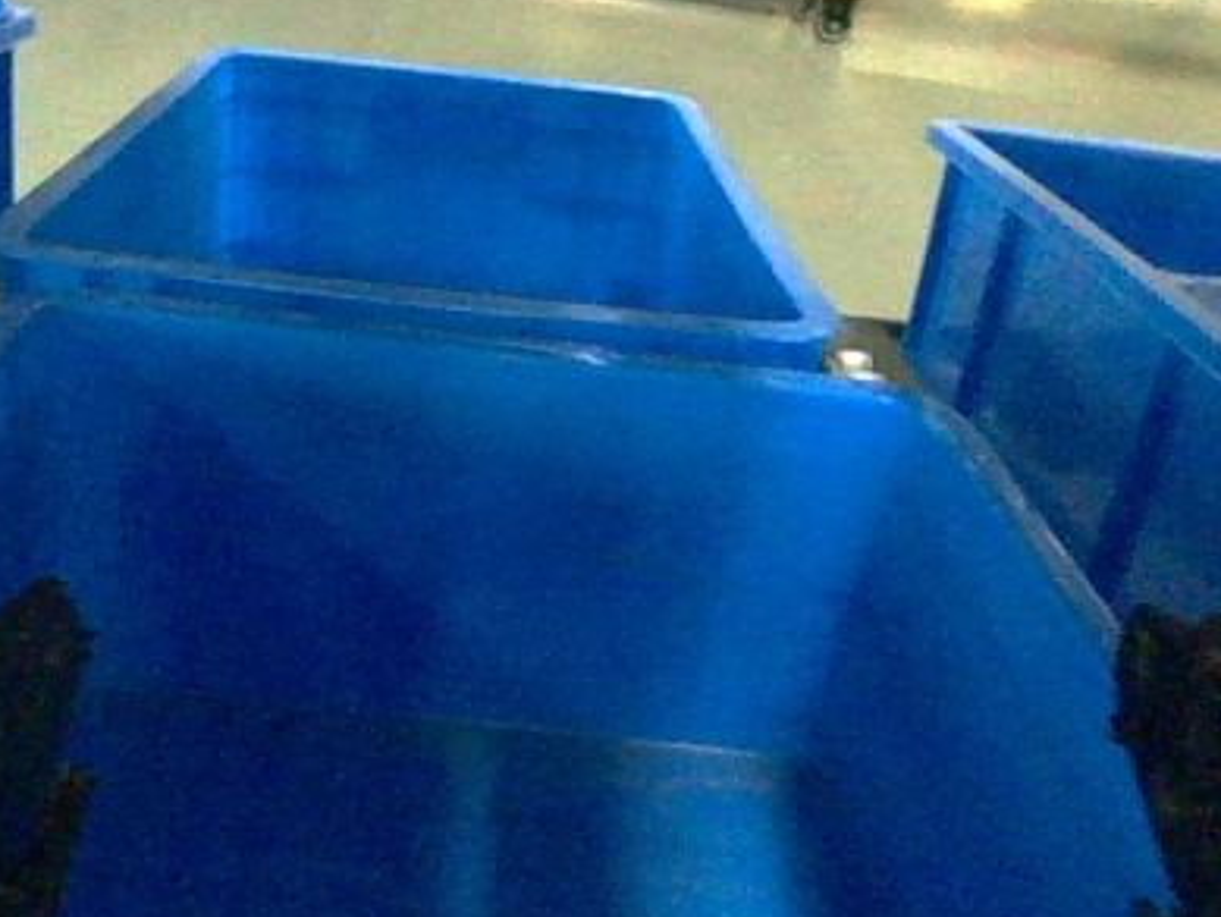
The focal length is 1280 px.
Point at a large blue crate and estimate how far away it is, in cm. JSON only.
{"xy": [277, 180], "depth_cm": 85.4}
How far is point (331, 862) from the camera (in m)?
0.419
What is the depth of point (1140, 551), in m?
0.569
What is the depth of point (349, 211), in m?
0.862
